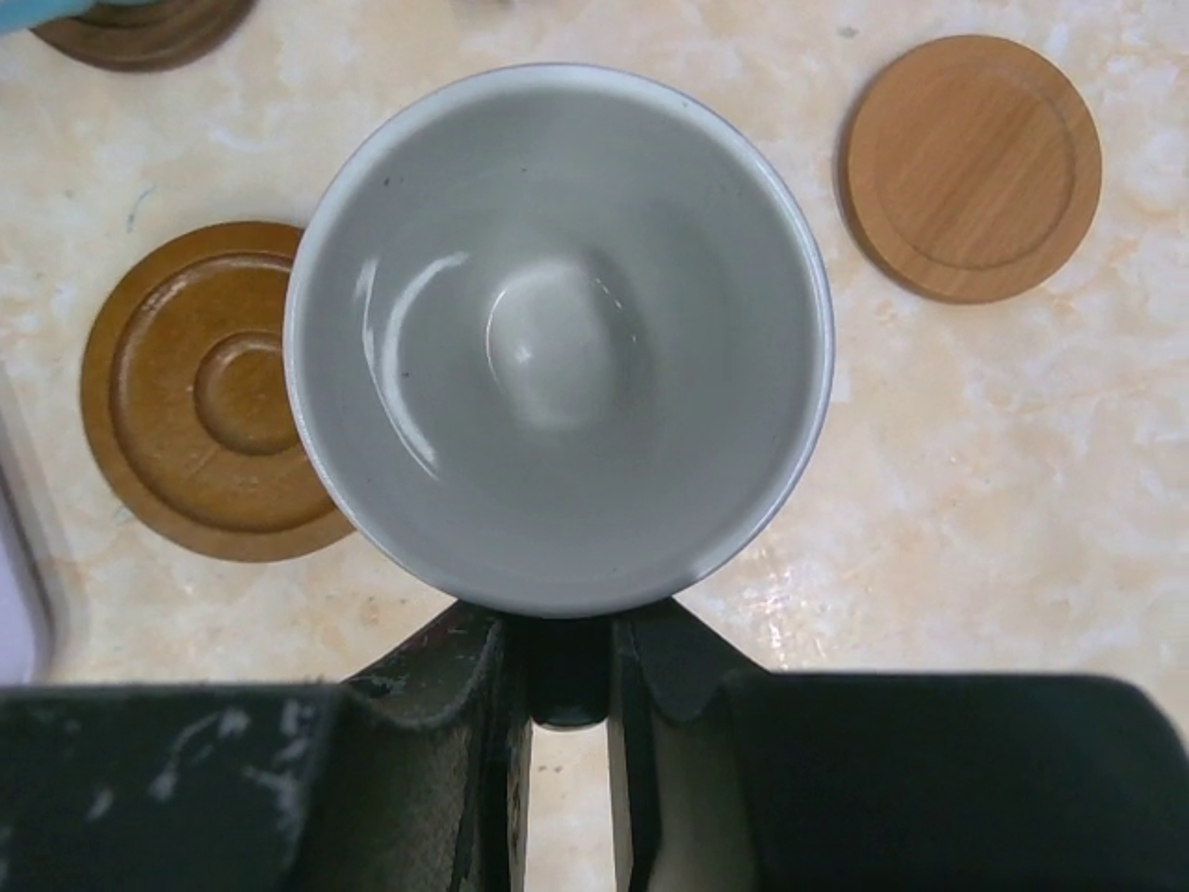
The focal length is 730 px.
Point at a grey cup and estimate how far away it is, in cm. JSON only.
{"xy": [556, 335], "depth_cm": 12.2}
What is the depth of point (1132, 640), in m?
0.26
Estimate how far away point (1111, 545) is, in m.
0.26
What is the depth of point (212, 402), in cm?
23.6
